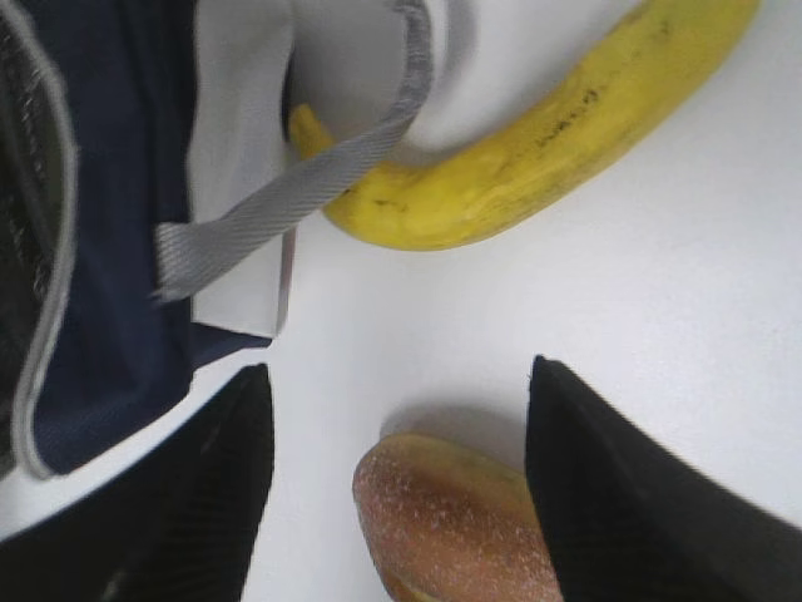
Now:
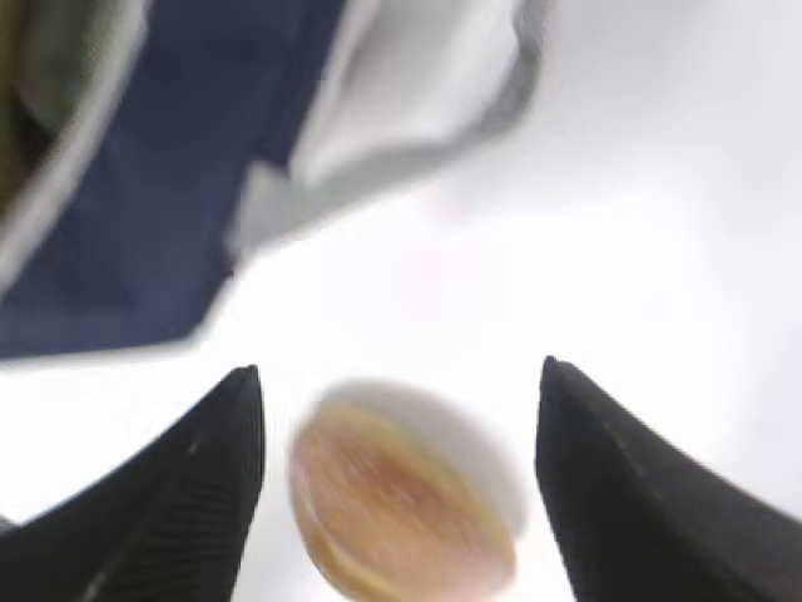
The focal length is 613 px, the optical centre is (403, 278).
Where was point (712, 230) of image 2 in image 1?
[720, 187]
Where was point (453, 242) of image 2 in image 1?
[483, 249]
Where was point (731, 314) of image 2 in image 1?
[761, 265]
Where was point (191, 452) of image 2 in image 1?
on the gripper
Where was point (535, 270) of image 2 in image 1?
[561, 260]
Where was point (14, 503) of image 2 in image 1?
hidden
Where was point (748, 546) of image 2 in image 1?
on the gripper
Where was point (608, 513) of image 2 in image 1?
on the gripper
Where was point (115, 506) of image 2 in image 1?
on the gripper
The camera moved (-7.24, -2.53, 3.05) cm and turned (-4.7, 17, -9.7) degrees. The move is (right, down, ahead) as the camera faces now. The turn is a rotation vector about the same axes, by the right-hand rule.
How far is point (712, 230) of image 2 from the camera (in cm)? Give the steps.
In image 1: (720, 187)
Lens distortion: small
Without the rotation = (720, 187) rotated by (4.7, -17, 9.7) degrees = (531, 182)
Parallax in x = 531 - 712 = -181 px
Pixels from centre = 531 - 403 = 128 px
Depth = (focal length · move right - pixels from centre · move ahead) / parallax = (613 · (-7.24) - 128 · 3.05) / (-181) = (-4438.12 - 390.4) / (-181) = -4828.52 / (-181) = 26.7 cm
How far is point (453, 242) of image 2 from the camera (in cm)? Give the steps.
In image 1: (483, 249)
Lens distortion: small
Without the rotation = (483, 249) rotated by (4.7, -17, 9.7) degrees = (309, 196)
Parallax in x = 309 - 453 = -144 px
Pixels from centre = 309 - 403 = -94 px
Depth = (focal length · move right - pixels from centre · move ahead) / parallax = (613 · (-7.24) - (-94) · 3.05) / (-144) = (-4438.12 - (-286.7)) / (-144) = -4151.42 / (-144) = 28.8 cm
